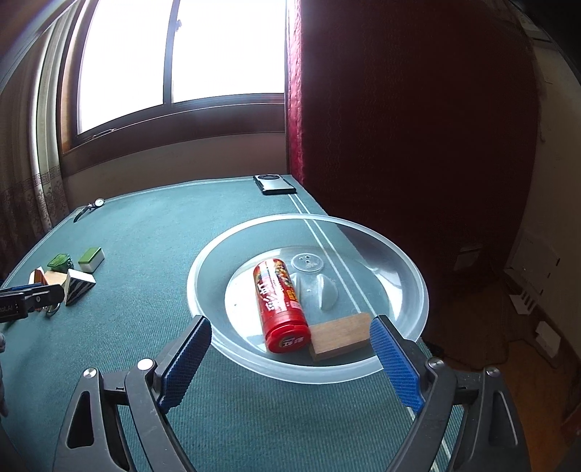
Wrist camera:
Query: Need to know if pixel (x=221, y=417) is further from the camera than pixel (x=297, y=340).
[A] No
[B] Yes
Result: A
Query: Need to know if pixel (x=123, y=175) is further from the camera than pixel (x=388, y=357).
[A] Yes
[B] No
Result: A
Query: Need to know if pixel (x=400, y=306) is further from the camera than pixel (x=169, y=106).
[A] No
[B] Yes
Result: A
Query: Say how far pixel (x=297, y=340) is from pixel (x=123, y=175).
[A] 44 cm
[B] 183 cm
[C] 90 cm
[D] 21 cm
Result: C
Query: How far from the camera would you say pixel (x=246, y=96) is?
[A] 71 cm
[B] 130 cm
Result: A
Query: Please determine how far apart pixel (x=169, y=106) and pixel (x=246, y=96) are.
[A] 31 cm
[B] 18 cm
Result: A
